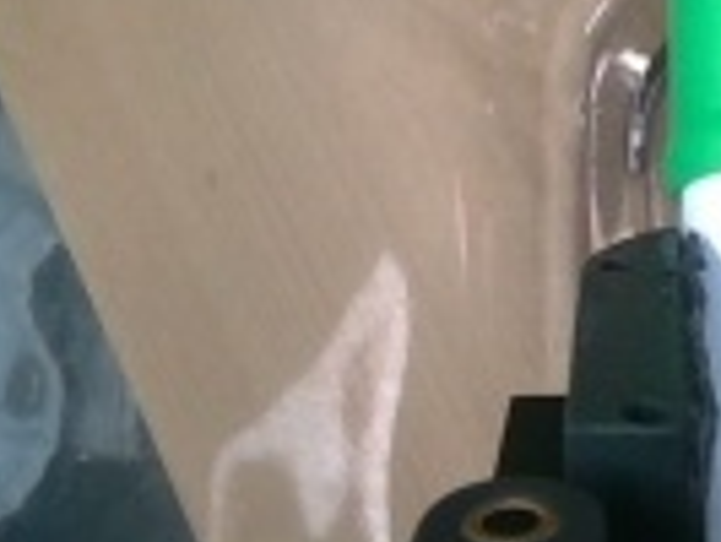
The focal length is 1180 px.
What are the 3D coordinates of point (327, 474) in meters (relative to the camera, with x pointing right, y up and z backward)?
(-0.004, -0.035, -0.211)

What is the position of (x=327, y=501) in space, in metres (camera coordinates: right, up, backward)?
(-0.004, -0.039, -0.211)

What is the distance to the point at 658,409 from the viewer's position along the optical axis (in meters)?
0.075

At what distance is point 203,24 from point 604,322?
6.23 inches

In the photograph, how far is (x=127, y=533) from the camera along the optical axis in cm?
23.8

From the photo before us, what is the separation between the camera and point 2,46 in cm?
25.2

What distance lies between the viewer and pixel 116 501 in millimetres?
241

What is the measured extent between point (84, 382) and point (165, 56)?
0.212ft

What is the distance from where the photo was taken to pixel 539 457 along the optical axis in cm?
8.5

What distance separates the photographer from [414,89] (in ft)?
0.685

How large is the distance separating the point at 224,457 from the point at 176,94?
6.7cm

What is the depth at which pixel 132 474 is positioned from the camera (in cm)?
23.8

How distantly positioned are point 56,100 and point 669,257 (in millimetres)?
170

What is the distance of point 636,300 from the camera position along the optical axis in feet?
0.296

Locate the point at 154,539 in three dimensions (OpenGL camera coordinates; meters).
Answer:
(-0.036, -0.049, -0.234)

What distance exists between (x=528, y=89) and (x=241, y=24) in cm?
5.8

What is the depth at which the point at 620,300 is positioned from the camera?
0.297 feet
